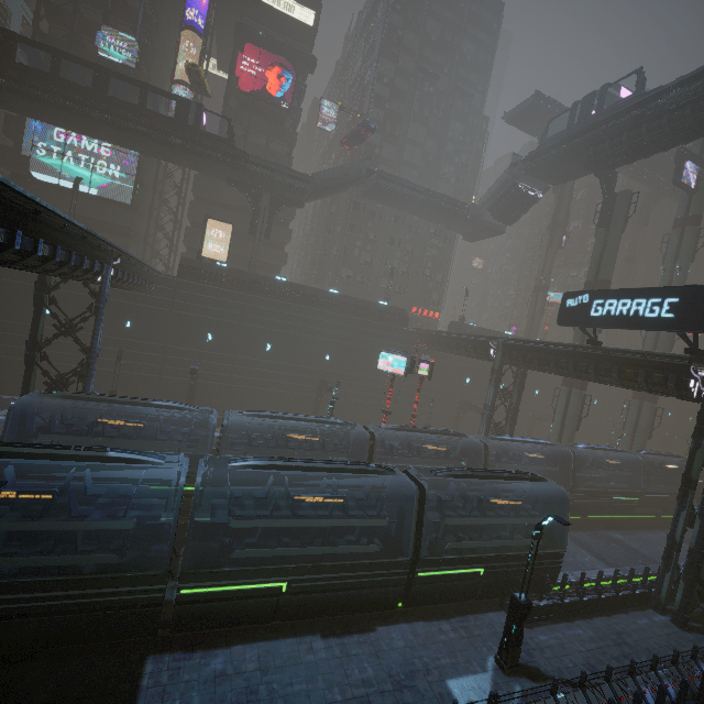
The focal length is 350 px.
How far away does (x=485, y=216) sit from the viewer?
135 ft

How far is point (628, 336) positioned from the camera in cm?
6800

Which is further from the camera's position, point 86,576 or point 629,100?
point 629,100

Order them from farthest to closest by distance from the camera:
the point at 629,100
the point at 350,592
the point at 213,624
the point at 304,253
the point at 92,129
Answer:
the point at 304,253 > the point at 92,129 > the point at 629,100 > the point at 350,592 > the point at 213,624

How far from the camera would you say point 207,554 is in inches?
491

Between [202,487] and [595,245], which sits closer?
[202,487]

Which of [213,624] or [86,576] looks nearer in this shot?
[86,576]

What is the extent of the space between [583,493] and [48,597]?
101 ft

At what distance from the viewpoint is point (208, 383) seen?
33125mm

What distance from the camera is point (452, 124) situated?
49.7 m

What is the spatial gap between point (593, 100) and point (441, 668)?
3897 centimetres

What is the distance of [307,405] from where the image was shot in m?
36.9

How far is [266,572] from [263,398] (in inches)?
973

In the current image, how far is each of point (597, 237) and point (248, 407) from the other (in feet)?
121

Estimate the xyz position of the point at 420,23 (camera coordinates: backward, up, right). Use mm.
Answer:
(-47844, 44629, 9344)

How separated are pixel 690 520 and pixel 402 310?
1125 inches

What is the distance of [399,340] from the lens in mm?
39500

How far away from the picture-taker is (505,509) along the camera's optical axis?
1563cm

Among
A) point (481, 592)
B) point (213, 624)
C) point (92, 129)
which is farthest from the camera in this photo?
point (92, 129)

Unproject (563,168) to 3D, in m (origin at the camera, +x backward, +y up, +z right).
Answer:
(-33.12, 17.24, 19.93)

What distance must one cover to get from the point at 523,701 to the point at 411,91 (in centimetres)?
5935

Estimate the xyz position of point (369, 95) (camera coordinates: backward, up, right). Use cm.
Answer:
(-4547, 3318, 220)

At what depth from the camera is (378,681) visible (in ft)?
34.8
